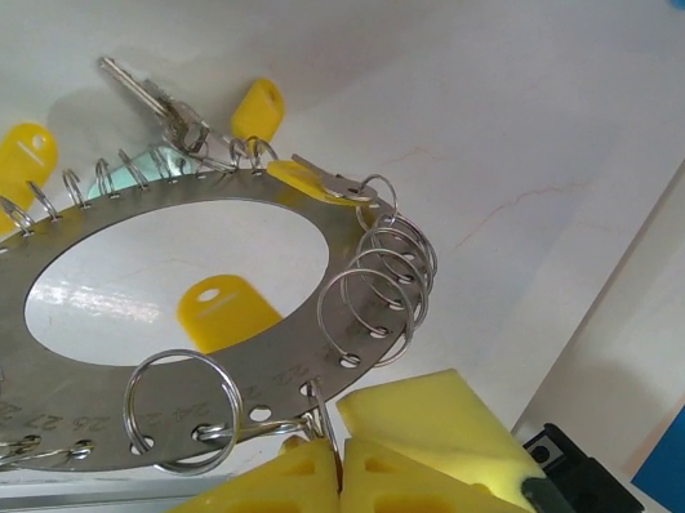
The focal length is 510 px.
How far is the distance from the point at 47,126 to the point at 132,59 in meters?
0.044

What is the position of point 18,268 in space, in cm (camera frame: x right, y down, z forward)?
(-13.1, 0.5, 20.0)

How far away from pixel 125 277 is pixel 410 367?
0.270 metres

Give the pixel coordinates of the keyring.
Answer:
(194,224)

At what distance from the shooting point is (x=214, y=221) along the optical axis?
0.266 metres

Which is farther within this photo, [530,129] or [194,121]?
[530,129]

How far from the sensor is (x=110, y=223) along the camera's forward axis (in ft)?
0.736

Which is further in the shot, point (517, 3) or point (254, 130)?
point (517, 3)

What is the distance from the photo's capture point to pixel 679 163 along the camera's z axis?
602mm

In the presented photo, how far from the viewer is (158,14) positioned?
0.210m

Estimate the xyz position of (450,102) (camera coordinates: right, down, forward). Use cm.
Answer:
(7.0, -10.0, 33.5)

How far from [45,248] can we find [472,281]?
33.5 cm

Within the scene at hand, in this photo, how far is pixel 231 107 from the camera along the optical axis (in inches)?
9.68

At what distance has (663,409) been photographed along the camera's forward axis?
611 millimetres

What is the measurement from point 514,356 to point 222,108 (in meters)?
0.437

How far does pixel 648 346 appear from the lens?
0.639 meters

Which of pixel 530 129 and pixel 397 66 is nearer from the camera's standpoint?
pixel 397 66

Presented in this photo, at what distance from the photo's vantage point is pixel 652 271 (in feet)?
2.161
